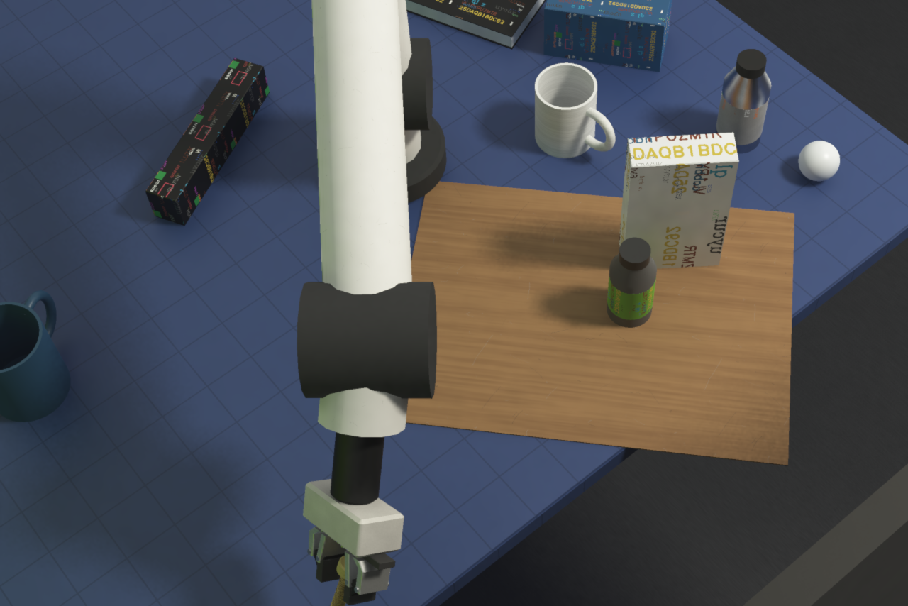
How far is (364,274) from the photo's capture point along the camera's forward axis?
1.09m

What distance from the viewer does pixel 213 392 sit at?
138.4 centimetres

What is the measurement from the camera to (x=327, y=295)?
42.71 inches

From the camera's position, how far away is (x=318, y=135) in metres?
1.13

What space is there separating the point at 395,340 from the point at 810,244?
57.0 cm

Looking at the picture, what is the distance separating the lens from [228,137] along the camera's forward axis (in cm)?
153.3

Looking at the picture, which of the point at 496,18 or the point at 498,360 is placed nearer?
the point at 498,360

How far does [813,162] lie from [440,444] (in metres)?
0.50

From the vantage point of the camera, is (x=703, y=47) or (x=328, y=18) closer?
(x=328, y=18)

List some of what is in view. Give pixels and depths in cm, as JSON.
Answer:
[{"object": "bottle", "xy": [631, 284], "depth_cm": 133.6}]

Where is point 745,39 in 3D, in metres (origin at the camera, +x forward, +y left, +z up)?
(1.606, -0.338, 0.305)

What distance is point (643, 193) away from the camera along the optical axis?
1.33 m

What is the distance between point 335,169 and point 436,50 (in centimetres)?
54.9

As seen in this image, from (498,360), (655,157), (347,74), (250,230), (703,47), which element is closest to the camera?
(347,74)

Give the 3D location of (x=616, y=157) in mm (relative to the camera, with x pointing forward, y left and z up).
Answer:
(1521, -178, 160)

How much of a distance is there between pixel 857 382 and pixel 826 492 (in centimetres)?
22.5

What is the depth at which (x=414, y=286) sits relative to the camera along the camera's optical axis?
1093 mm

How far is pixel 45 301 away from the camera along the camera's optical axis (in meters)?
1.38
